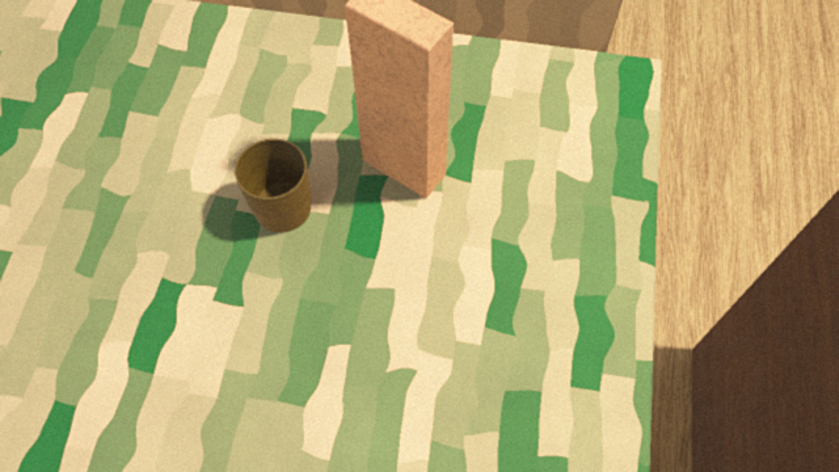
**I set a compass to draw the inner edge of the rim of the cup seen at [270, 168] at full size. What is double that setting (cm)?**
4.8

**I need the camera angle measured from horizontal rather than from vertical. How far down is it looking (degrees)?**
63

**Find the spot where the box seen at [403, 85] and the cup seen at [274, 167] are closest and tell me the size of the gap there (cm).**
4.8

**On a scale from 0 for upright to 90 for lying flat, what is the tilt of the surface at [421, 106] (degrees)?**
0

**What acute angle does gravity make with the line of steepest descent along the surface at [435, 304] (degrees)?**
90

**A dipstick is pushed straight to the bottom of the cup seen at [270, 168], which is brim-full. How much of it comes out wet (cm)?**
5.2

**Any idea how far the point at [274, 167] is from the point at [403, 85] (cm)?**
14.2

